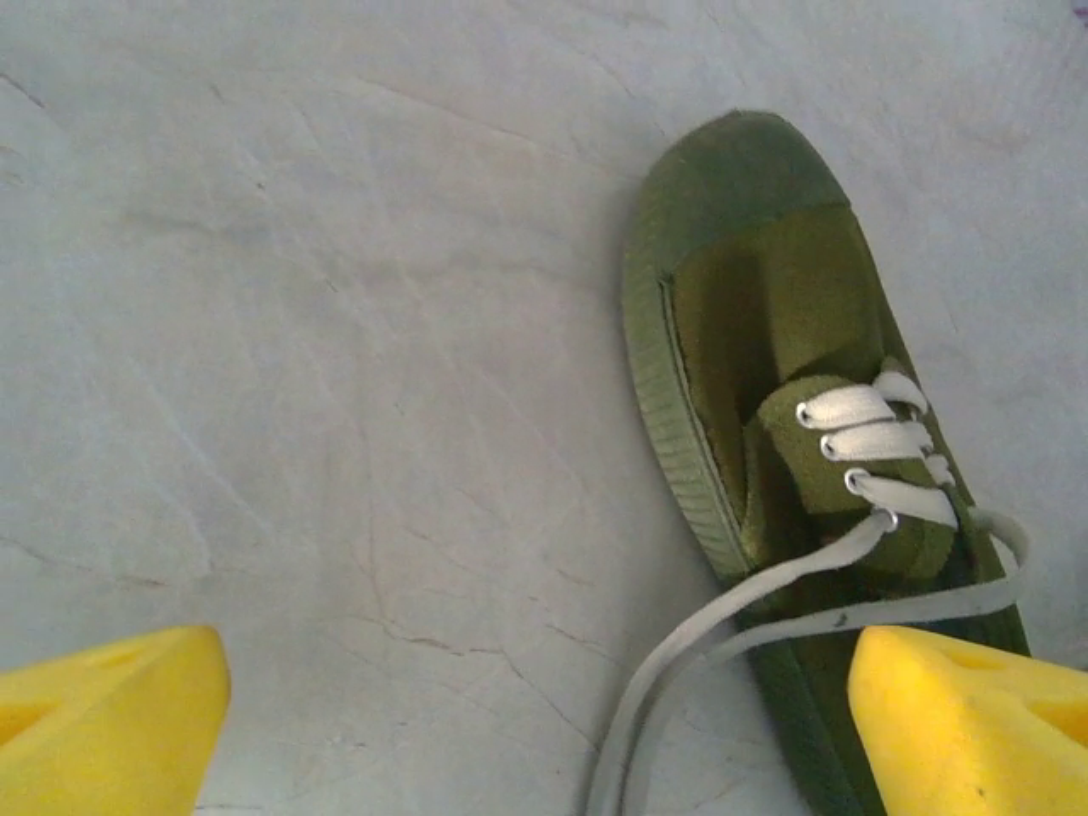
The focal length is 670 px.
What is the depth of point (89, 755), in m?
0.07
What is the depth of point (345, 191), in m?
0.19
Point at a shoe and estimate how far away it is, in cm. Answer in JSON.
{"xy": [799, 442], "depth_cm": 19.3}
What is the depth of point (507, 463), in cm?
20.2
